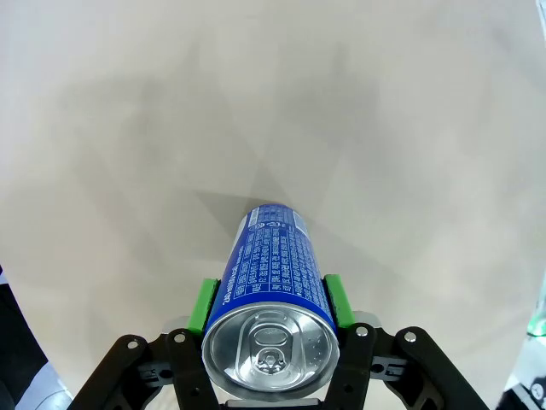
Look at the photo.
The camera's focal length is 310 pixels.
> What is the Euclidean distance between the can located at (270, 281) and the spot at pixel (376, 45)?
178 millimeters
> Distance between the spot at pixel (167, 176) and the spot at pixel (354, 208) please
138 millimeters
> How much distance separates the camera from the can located at (270, 281)?
115 millimeters
> How long would a straight line from the spot at pixel (23, 312) to the spot at pixel (148, 277) be?
184 millimeters
> Compare the depth of the spot at pixel (376, 45) and the spot at pixel (23, 312); which is closer to the camera?
The spot at pixel (376, 45)
